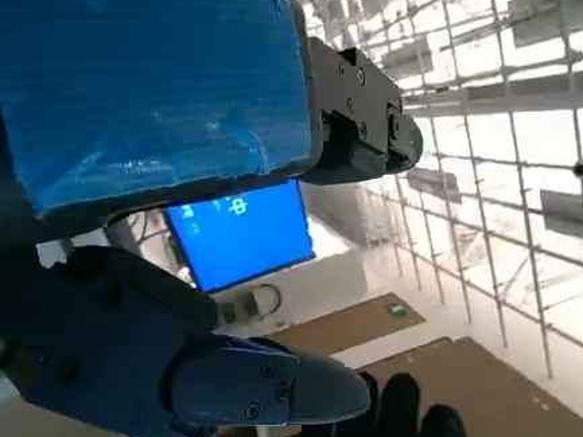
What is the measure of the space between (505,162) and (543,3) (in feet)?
3.23

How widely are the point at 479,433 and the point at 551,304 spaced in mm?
1231

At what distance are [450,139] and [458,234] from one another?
0.81 m

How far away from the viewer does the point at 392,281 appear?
5.13 metres

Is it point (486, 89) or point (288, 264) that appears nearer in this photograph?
point (288, 264)

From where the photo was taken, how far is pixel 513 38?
3.12 metres

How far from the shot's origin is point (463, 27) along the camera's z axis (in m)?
3.62

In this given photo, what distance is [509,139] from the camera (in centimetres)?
346.6

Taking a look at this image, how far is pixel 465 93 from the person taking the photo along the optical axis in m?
3.75

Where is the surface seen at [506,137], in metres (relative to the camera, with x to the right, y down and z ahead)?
(1.431, -0.535, 3.476)

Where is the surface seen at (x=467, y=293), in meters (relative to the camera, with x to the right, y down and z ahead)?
(1.491, 0.637, 4.351)

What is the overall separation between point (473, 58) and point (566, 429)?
7.920 feet

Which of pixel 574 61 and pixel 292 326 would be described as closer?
pixel 574 61

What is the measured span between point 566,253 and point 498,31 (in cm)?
143.6

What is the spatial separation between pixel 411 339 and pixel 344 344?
0.54 meters

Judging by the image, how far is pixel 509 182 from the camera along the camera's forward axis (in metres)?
3.58

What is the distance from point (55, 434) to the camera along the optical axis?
2.25 metres

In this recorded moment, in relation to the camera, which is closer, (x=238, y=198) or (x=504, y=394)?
(x=238, y=198)

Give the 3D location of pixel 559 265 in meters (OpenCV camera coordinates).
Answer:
(1.779, 0.310, 3.386)

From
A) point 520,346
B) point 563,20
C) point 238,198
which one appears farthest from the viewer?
point 520,346

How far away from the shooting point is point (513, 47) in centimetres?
316.0

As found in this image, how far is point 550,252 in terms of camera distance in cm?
334.3

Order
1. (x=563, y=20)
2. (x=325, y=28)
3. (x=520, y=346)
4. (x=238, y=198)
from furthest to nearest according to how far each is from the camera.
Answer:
(x=325, y=28), (x=520, y=346), (x=563, y=20), (x=238, y=198)
